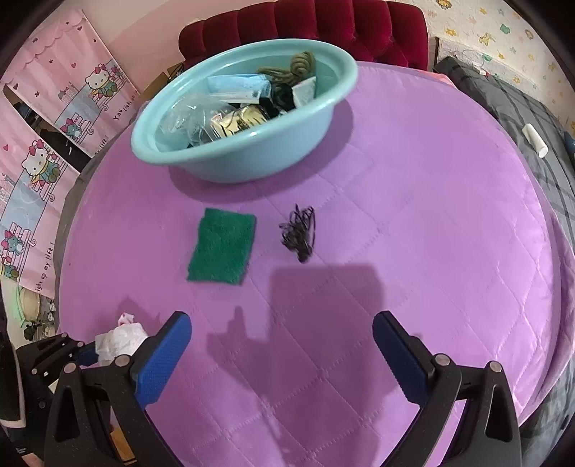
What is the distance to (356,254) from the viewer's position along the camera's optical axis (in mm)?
186

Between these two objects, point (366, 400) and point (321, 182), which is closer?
point (366, 400)

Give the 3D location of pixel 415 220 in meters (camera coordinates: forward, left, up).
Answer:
(0.180, -0.125, 0.027)

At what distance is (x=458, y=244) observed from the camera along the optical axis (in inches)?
6.32

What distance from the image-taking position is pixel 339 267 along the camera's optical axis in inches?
7.32

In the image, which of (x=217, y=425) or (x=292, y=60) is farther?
(x=292, y=60)

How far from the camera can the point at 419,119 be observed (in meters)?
0.220

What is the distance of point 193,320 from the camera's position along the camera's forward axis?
0.200 m

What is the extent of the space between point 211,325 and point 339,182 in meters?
0.191

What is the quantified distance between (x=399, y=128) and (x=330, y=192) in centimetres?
14.0

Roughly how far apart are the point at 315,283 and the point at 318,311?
0.080 feet

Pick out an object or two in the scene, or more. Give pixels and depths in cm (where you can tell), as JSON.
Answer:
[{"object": "white tube", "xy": [535, 138]}, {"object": "light blue basin", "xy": [248, 111], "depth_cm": 22.2}, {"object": "red tufted headboard", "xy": [323, 25]}]

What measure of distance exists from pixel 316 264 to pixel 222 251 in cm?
9.0

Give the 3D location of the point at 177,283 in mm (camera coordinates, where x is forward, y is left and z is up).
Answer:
(218, 115, -38)

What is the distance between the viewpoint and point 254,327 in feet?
0.608

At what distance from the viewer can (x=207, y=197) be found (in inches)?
9.79

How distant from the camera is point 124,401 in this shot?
0.145 ft
